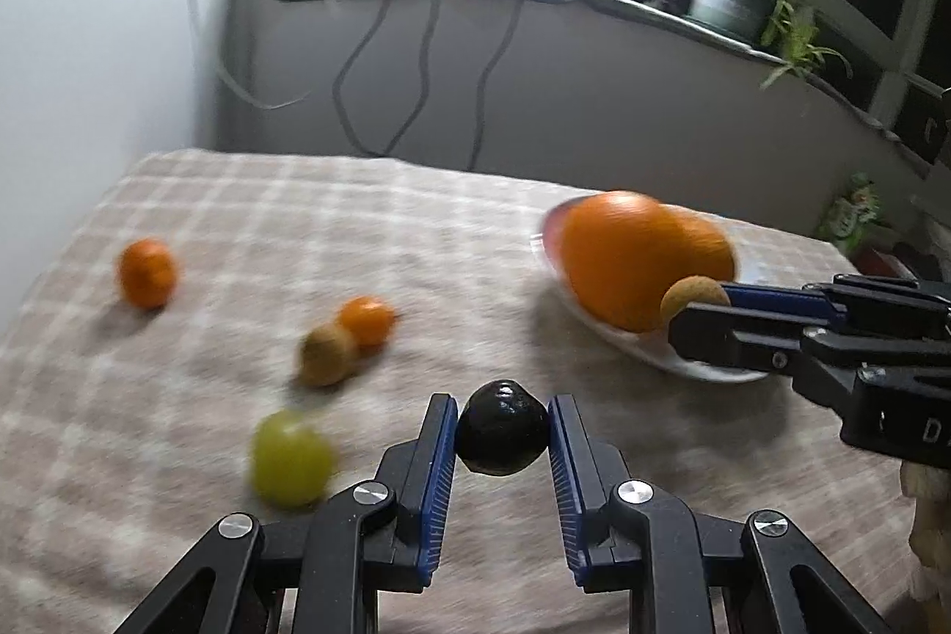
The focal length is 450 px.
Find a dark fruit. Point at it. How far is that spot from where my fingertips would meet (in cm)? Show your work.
Where the fingertips would meet: at (502, 408), depth ≈ 13.1 cm
Dark fruit: at (503, 429), depth ≈ 11.2 cm
Ahead = object depth − fingertip depth = 11.2 − 13.1 = -1.9 cm
Right of the fingertips ≈ 0.0 cm
Down from the fingertips ≈ 0.1 cm
Straight-line distance = √(ahead² + right² + down²) = √((-1.9)² + 0.0² + 0.1²) = 1.9 cm
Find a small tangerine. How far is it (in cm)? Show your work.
Position in the image: (367, 323)
Edges: (352, 299), (385, 342)
Size in the image = √((385 − 352)² + (342 − 299)²) = 54 px
Actual size ≈ 2.7 cm
Depth = focal length × actual size ÷ size in the image = 450 × 2.7 ÷ 54 = 22.5 cm
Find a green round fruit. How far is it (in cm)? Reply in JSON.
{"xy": [290, 458], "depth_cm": 13.5}
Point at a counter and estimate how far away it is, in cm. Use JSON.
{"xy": [145, 464], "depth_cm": 13.1}
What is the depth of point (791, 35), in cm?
48.6
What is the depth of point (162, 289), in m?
0.19
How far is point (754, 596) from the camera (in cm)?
5.2
